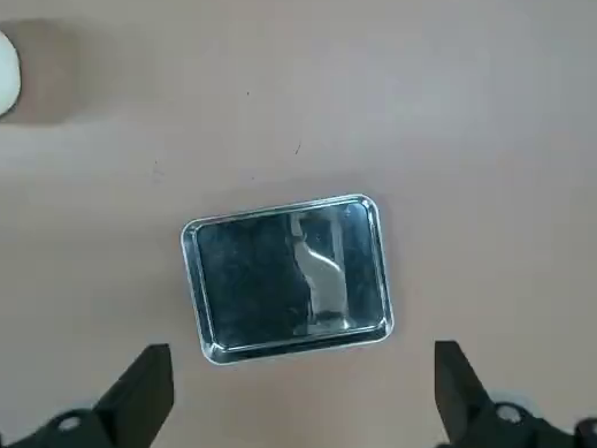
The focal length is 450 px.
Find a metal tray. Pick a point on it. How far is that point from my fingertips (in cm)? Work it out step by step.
Where the fingertips would meet: pixel (307, 344), depth ≈ 15.6 cm
Metal tray: pixel (288, 279), depth ≈ 61.2 cm
Forward = object depth - fingertip depth = 61.2 - 15.6 = 45.6 cm
Right of the fingertips ≈ -5.1 cm
Down from the fingertips ≈ 7.0 cm
Total distance = sqrt(forward^2 + right^2 + down^2) = sqrt(45.6^2 + (-5.1)^2 + 7.0^2) = 46.4 cm
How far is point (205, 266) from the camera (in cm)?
61.0
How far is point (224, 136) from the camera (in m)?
0.600
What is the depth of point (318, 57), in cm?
59.0
